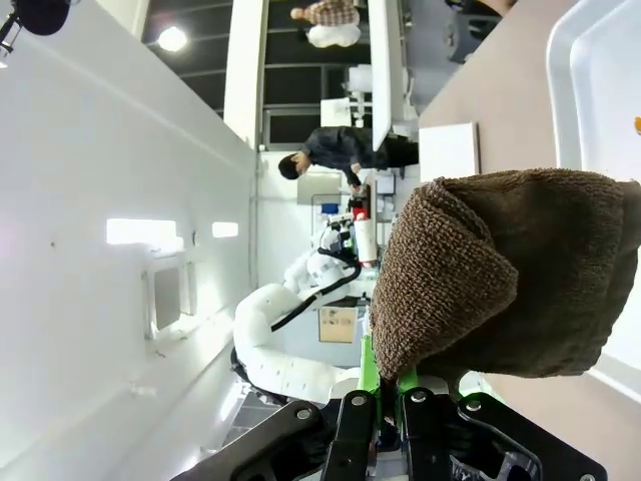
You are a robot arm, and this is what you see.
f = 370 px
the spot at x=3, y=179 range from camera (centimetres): 123.6
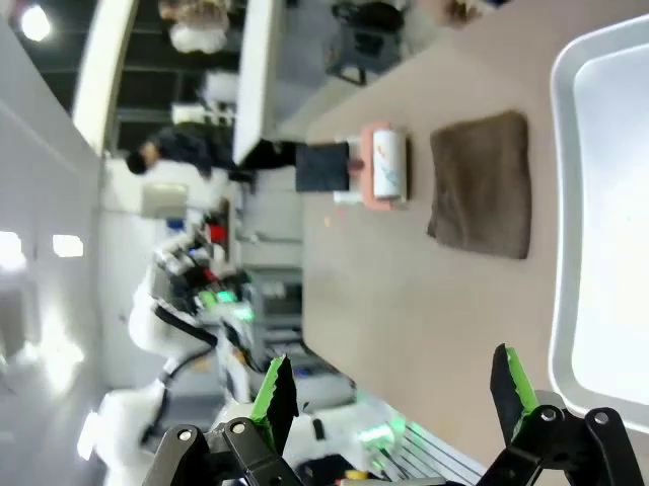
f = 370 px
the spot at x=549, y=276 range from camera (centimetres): 33.1
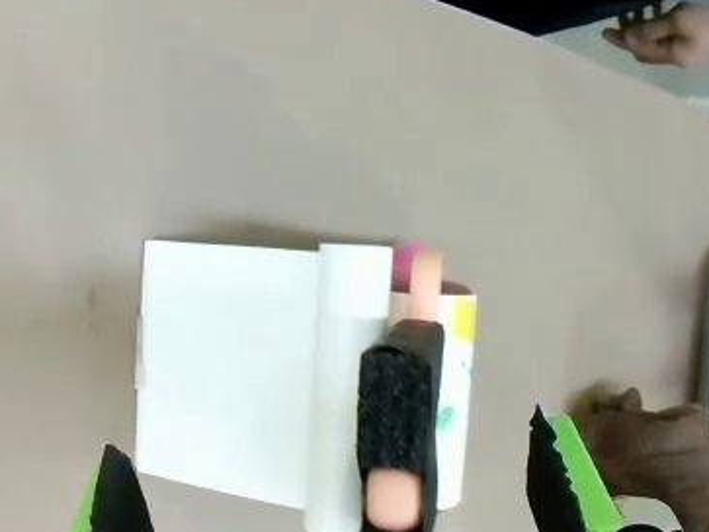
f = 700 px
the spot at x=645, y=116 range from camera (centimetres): 47.6
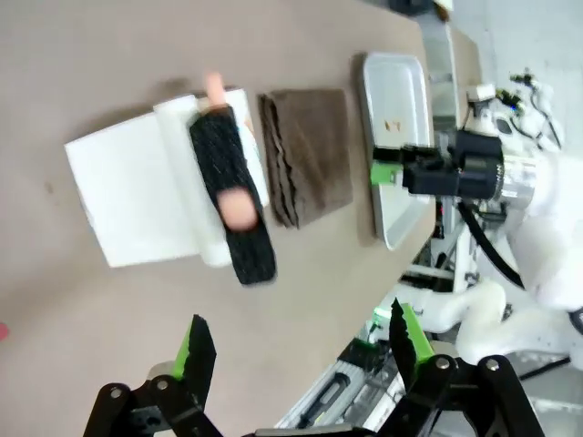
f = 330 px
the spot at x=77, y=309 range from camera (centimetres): 21.6
